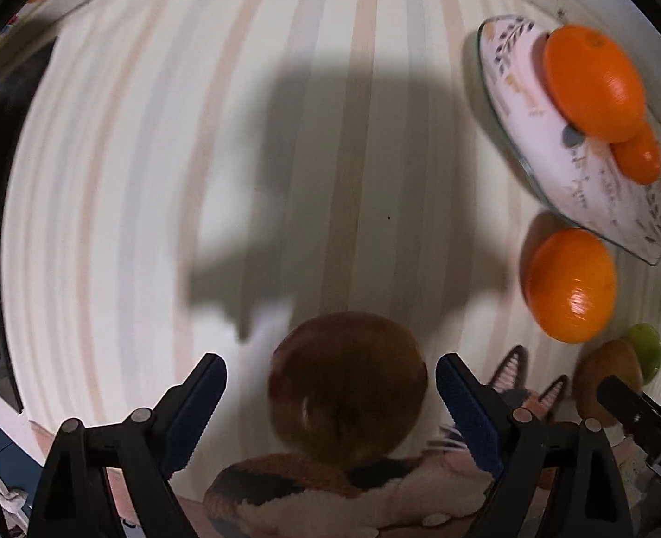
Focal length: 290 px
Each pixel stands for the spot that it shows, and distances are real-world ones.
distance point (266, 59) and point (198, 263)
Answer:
around 0.120 m
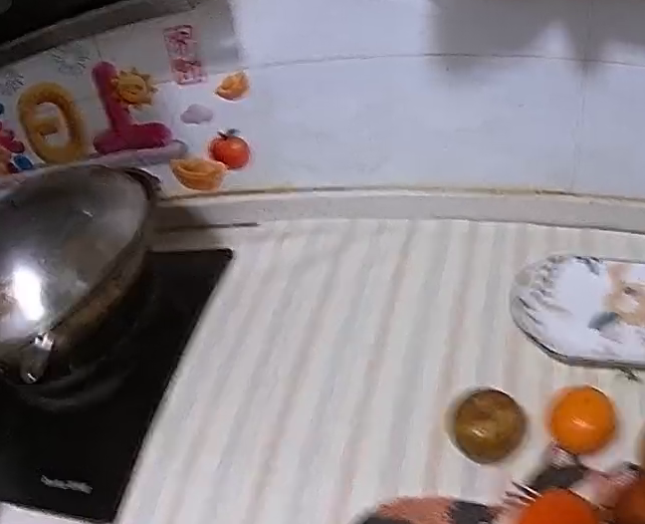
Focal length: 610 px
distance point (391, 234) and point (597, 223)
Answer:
around 0.263 m
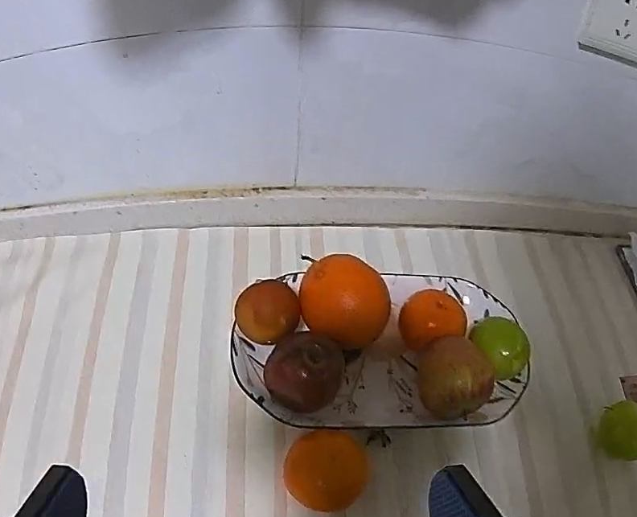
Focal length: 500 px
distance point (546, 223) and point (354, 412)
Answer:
around 0.360 m
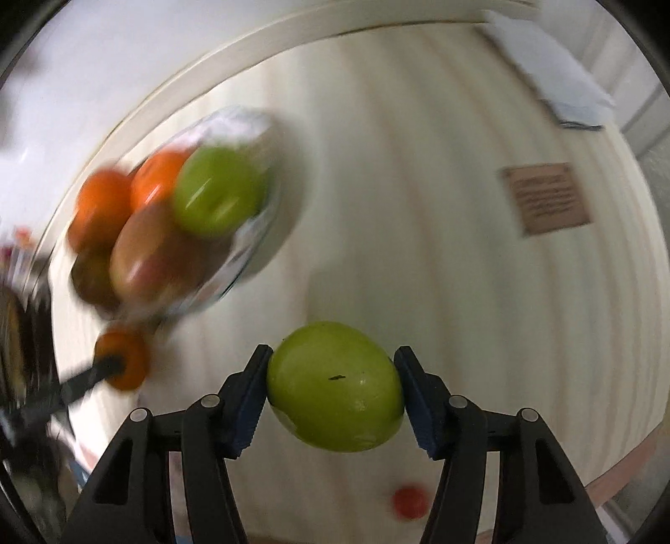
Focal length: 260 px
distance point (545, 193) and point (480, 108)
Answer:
around 0.081 m
